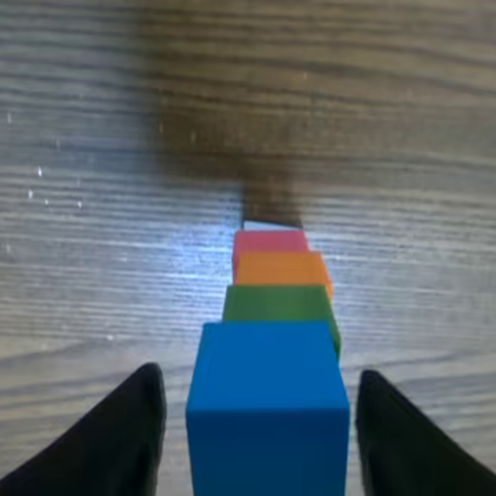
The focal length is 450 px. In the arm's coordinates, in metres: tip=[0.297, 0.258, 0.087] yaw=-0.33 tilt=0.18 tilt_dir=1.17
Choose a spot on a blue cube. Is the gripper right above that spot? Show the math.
Blue cube: pixel (269, 412)
Where the gripper would land: (258, 247)
Offset right in the image ≈ 0.001 m
Offset up in the image ≈ 0.012 m, ignoring height (the point only appears below the landing spot because of the viewpoint)
Image right, in the arm's axes = (cos(yaw), sin(yaw)) = (cos(-0.33), sin(-0.33)) = (0.946, -0.324)
Image up, in the arm's axes = (-sin(yaw), cos(yaw)) = (0.324, 0.946)
Move = offset right · image right + offset up · image up = 0.001 · (0.946, -0.324) + 0.012 · (0.324, 0.946) = (0.005, 0.011) m
New position = tip + move = (0.297, 0.258) + (0.005, 0.011) = (0.302, 0.269) m
Length of the move = √(0.005² + 0.011²) = 0.012 m
Lined up (within 0.02 m)? 0.012 < 0.02, so yes
